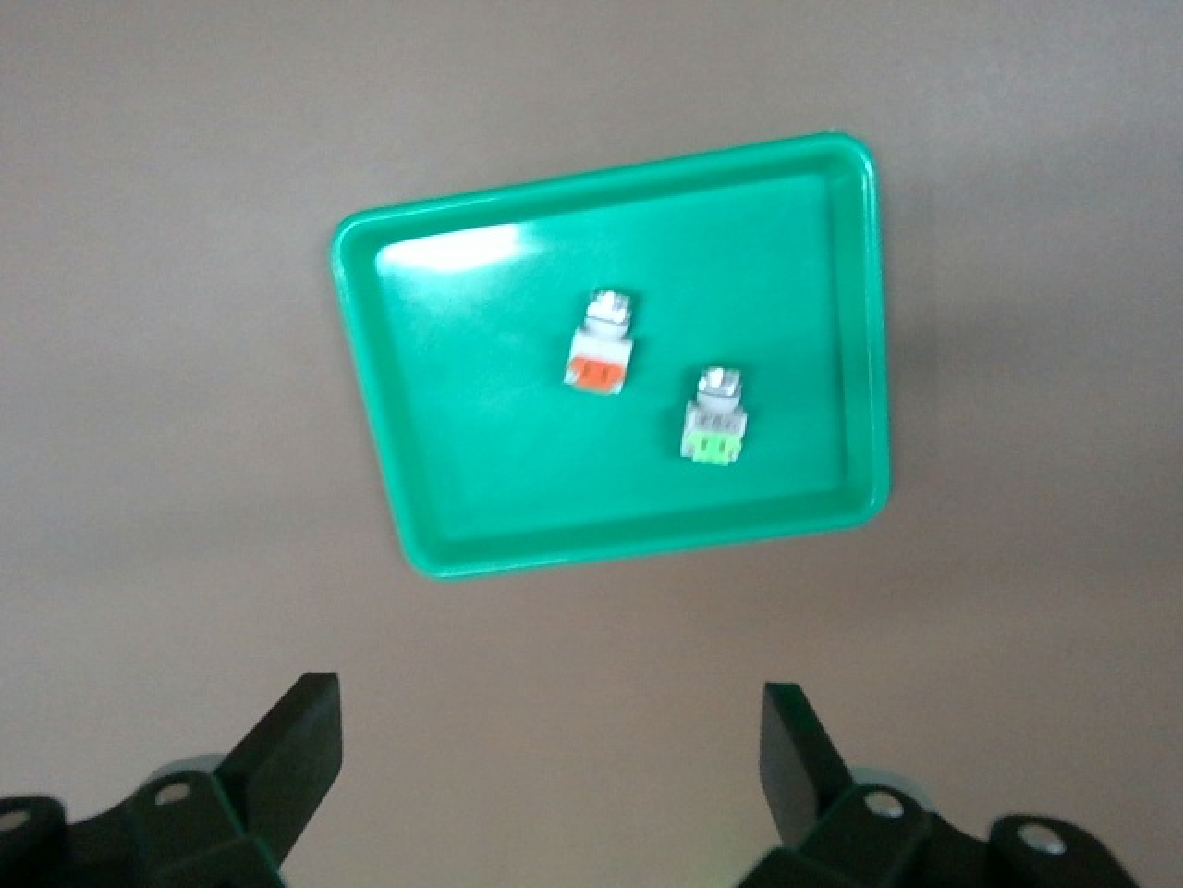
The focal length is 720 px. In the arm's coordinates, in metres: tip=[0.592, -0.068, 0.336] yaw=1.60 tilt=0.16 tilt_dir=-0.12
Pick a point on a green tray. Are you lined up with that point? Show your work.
Green tray: at (745, 248)
Spot straight below the gripper: (593, 419)
Gap right in the image ~ 0.100 m
Gap up in the image ~ 0.112 m
Image right, in the arm's axes = (cos(yaw), sin(yaw)) = (cos(1.60), sin(1.60)) = (-0.029, 1.000)
Image up, in the arm's axes = (-sin(yaw), cos(yaw)) = (-1.000, -0.029)
Move = gap right * image right + gap up * image up = 0.100 * (-0.029, 1.000) + 0.112 * (-1.000, -0.029) = (-0.115, 0.097) m
Target = tip + move = (0.592, -0.068) + (-0.115, 0.097) = (0.477, 0.029) m
Distance to move = sqrt((-0.115)**2 + 0.097**2) = 0.150 m
Lined up (within 0.02 m)? 0.150 >= 0.02, so no
